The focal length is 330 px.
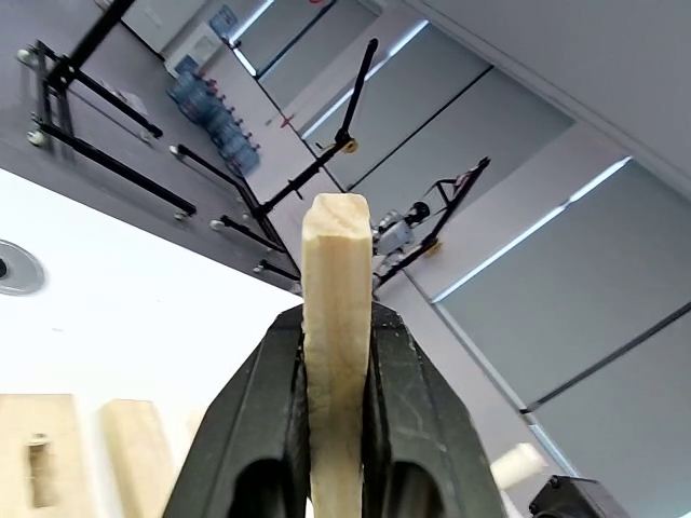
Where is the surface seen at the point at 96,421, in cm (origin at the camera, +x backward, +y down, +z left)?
(-24.7, 10.5, 18.7)

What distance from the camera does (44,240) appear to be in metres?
0.311

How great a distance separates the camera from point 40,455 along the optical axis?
0.605 ft

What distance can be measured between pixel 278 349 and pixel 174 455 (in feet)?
0.926

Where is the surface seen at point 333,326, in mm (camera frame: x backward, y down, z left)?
(-63, 9, 2)

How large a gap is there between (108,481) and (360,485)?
0.794ft

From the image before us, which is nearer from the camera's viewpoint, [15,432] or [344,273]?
[344,273]

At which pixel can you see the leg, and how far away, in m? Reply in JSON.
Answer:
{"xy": [335, 237], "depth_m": 0.058}

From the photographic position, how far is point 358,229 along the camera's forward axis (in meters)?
0.061

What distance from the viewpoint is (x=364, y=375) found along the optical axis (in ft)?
0.216

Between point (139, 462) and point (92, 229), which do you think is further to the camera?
point (92, 229)

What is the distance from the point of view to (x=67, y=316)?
0.926 feet

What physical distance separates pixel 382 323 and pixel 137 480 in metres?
0.242

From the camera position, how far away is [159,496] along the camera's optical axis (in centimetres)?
22.3

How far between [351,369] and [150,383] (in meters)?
0.313

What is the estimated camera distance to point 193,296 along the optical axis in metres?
0.450

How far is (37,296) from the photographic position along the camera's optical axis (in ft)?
0.892

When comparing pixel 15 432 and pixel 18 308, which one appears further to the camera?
pixel 18 308
